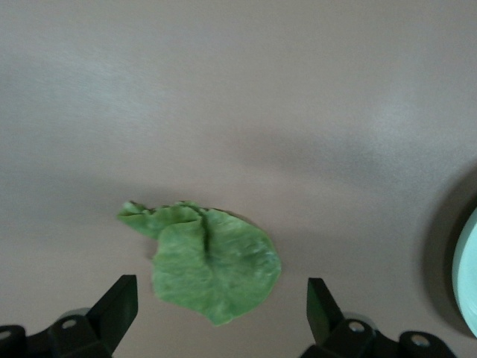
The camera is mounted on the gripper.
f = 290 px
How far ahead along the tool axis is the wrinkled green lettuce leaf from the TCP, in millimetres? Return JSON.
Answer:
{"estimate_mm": 89}
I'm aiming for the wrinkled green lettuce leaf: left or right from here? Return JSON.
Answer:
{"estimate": "left"}
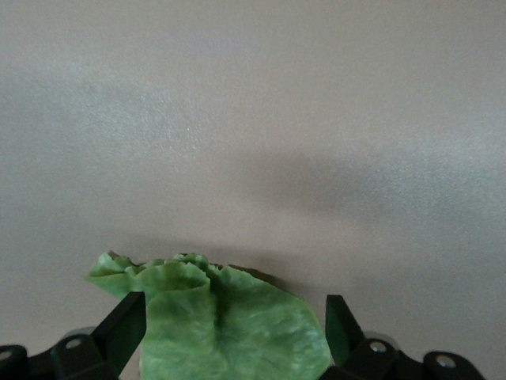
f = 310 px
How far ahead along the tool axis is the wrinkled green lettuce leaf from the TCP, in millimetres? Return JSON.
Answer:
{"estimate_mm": 13}
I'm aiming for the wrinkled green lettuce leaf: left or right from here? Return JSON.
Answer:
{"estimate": "left"}
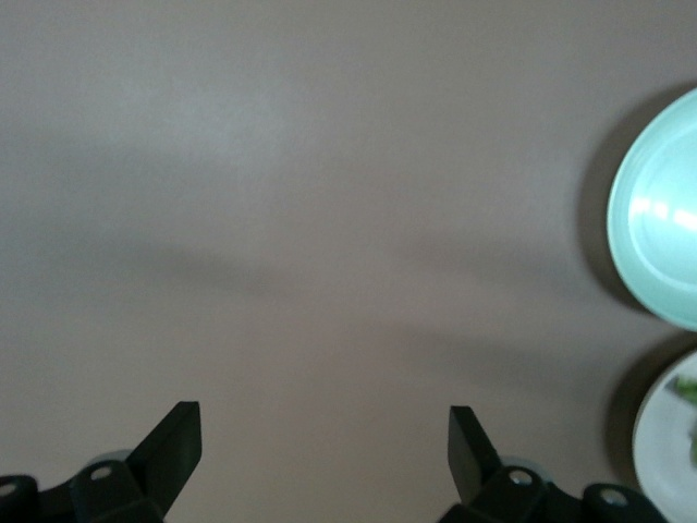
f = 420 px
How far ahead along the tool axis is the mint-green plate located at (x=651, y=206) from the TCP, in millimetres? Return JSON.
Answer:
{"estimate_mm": 189}
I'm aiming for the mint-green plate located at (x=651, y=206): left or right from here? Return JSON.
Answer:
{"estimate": "right"}
